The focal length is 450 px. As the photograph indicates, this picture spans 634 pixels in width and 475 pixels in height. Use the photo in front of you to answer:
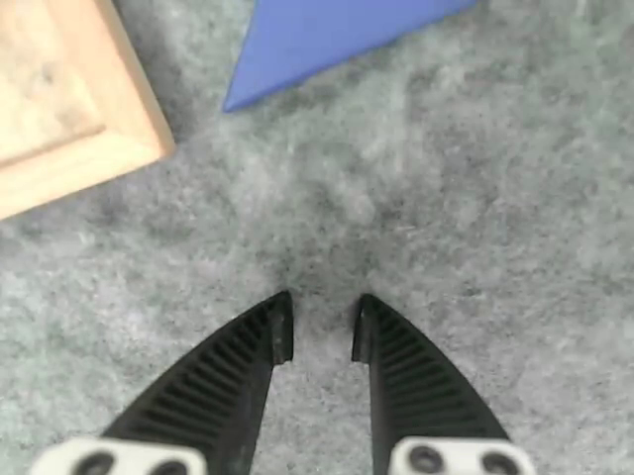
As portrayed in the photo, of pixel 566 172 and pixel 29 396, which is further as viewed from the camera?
pixel 29 396

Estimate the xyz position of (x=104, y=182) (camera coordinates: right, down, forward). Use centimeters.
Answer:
(-5.5, -1.4, 11.1)

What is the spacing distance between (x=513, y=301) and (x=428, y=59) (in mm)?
67

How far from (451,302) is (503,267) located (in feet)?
0.05

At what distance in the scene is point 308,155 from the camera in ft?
0.35

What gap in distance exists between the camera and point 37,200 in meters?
0.10

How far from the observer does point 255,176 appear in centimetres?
11.0

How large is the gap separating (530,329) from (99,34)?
127 mm

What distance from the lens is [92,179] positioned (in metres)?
0.10

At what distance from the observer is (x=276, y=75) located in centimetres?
9.4

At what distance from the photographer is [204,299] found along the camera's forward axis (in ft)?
0.40

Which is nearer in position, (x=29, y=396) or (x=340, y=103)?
(x=340, y=103)

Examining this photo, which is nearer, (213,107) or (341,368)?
(213,107)

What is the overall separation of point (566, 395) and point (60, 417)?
151 mm

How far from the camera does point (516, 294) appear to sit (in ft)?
0.40

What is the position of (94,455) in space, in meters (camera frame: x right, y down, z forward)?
(-0.036, 0.034, 0.070)

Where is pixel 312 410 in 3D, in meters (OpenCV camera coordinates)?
(-0.004, 0.052, 0.134)

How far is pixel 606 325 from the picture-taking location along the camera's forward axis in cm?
12.5

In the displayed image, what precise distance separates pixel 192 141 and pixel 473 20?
0.228 ft

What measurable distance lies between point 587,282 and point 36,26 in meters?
0.15

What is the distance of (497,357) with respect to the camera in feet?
0.42
